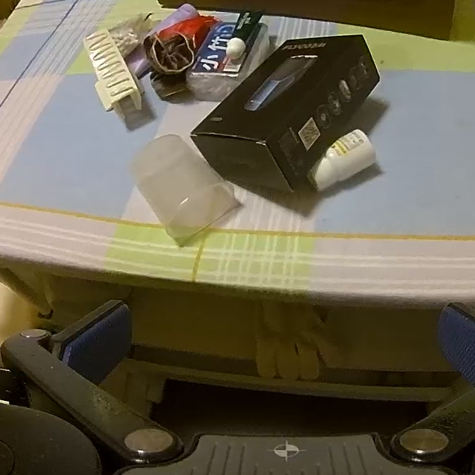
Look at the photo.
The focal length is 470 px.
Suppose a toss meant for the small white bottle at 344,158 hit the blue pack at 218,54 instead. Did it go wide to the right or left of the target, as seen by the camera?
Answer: Left
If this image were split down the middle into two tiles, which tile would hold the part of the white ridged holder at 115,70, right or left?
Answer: Left
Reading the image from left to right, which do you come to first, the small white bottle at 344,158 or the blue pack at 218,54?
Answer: The blue pack
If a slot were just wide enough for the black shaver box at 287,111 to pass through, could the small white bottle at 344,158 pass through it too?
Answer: Yes
